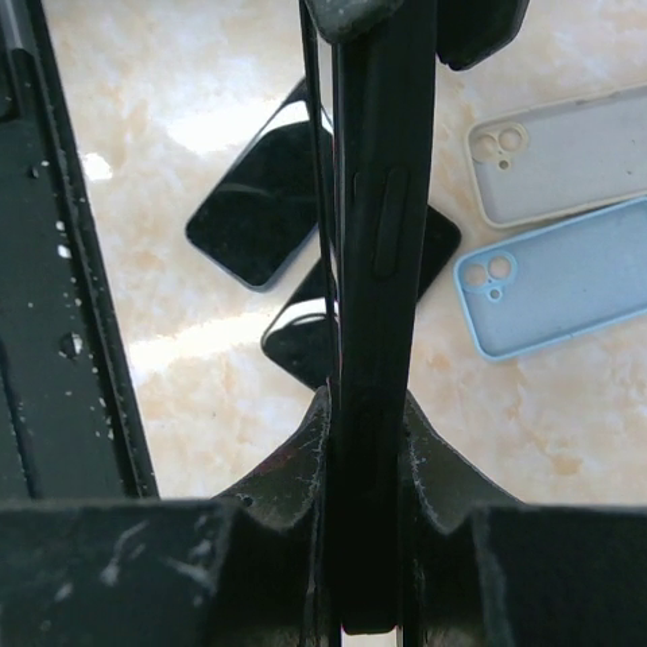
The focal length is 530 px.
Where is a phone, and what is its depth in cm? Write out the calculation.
Location: (258, 216)
Edges: (240, 156), (317, 217)
Size in pixels = √((317 − 240)² + (217 − 156)²) = 98 px
Real size ≈ 6.7 cm
Depth = focal length × real size / size in pixels = 530 × 6.7 / 98 = 36.2 cm
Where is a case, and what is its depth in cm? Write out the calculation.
Location: (539, 289)
Edges: (552, 226), (587, 330)
Size in pixels = √((587 − 552)² + (330 − 226)²) = 110 px
Real size ≈ 7.5 cm
Depth = focal length × real size / size in pixels = 530 × 7.5 / 110 = 36.1 cm
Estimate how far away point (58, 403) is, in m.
0.358
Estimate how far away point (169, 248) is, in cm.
36.4
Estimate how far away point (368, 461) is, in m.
0.096
